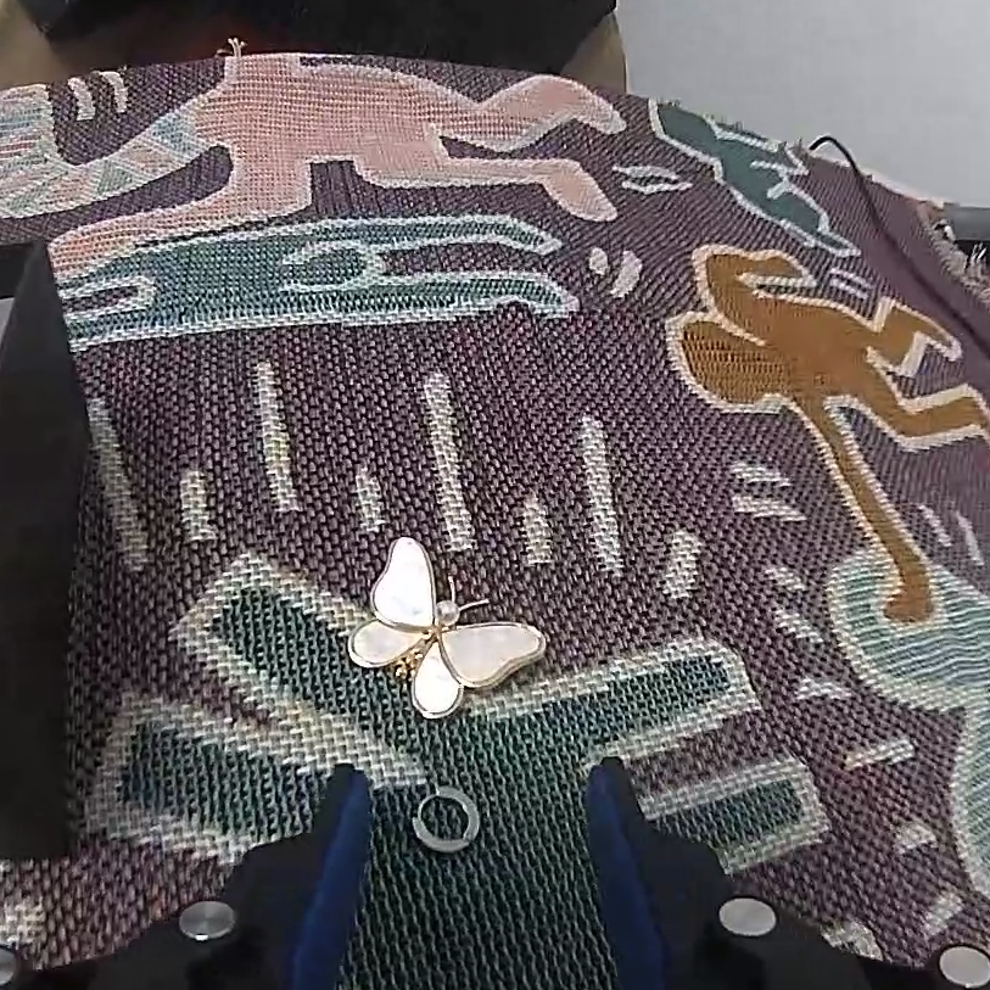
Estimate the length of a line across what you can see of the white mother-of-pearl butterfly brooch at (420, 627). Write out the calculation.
Physical span: about 3.4 cm
Edge pixels: (372, 592), (497, 685)
Apparent span = sqrt((497 - 372)^2 + (685 - 592)^2) = 156 px
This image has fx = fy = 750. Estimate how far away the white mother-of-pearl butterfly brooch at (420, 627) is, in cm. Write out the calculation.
Depth = focal length * physical span / apparent span = 750 * 3.4 / 156 = 16.3 cm
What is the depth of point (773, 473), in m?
0.22
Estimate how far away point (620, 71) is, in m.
0.49
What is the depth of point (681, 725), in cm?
16.6
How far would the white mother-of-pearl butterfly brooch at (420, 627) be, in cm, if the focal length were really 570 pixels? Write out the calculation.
Depth = focal length * physical span / apparent span = 570 * 3.4 / 156 = 12.4 cm
